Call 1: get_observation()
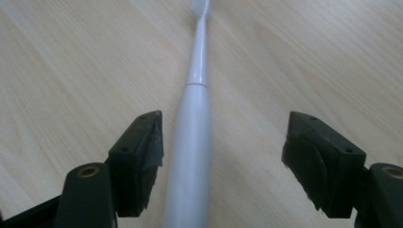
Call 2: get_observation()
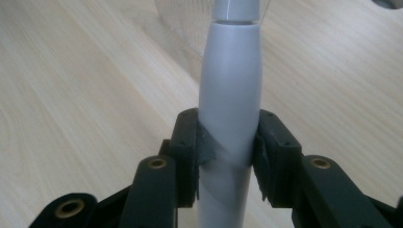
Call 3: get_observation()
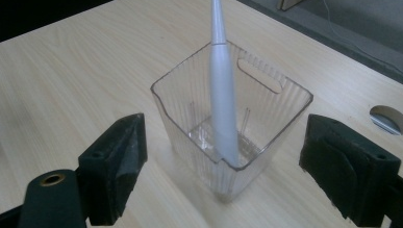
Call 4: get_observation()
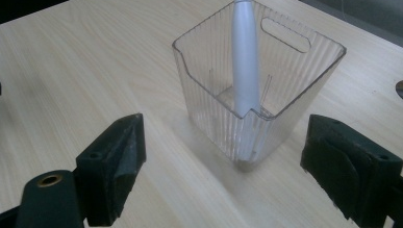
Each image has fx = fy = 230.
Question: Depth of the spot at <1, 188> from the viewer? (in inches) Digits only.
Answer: 9.1

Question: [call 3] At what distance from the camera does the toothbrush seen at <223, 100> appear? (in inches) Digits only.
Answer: 8.5

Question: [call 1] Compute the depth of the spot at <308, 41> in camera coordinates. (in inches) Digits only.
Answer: 7.3

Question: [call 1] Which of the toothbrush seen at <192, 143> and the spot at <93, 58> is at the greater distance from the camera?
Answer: spot at <93, 58>

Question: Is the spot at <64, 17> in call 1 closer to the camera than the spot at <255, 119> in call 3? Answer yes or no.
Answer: yes

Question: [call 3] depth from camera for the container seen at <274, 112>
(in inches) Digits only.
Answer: 8.8

